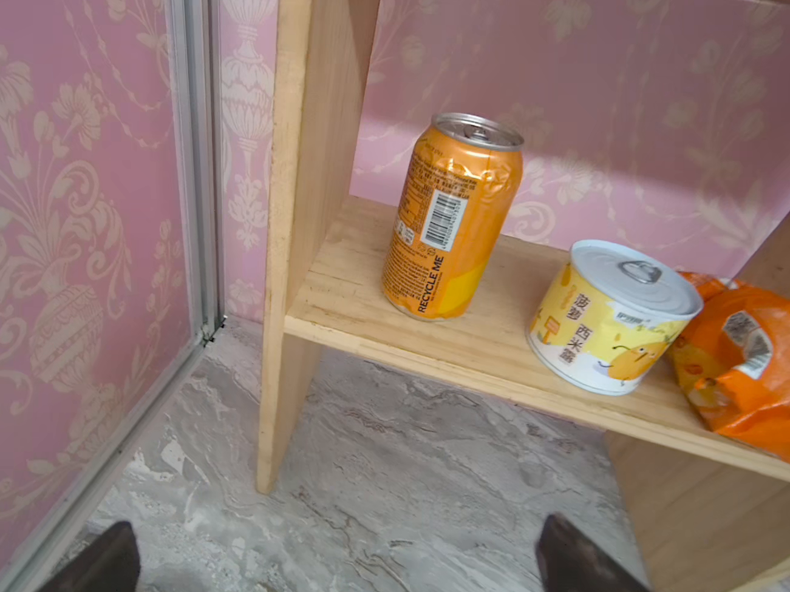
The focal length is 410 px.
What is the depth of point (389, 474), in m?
0.433
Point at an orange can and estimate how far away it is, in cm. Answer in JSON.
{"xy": [449, 218], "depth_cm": 22.8}
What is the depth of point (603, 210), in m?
0.401
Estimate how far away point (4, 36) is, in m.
0.252
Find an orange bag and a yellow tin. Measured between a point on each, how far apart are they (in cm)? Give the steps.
Orange bag: pixel (783, 375), depth ≈ 21.3 cm
Yellow tin: pixel (606, 319), depth ≈ 23.0 cm
Difference in the image plane ≈ 8.6 cm
Depth difference = 23.0 - 21.3 = 1.7 cm
Total distance = sqrt(difference in the image plane^2 + depth difference^2) = sqrt(8.6^2 + 1.7^2) = 8.8 cm
